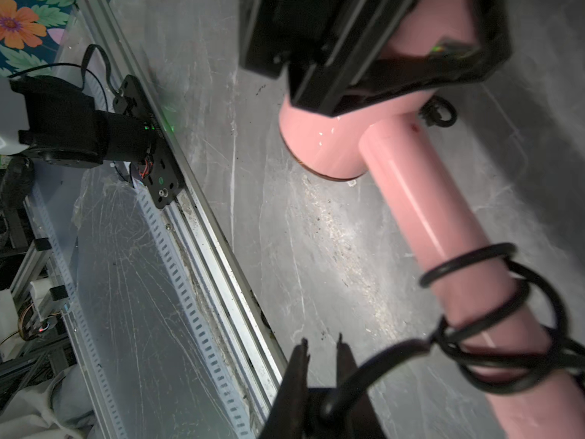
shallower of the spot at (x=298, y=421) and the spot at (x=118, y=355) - the spot at (x=298, y=421)
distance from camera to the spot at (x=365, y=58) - 3 in
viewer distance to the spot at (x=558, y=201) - 7 in
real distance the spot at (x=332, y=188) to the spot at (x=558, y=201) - 7 in
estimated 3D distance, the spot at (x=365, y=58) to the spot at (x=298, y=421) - 4 in
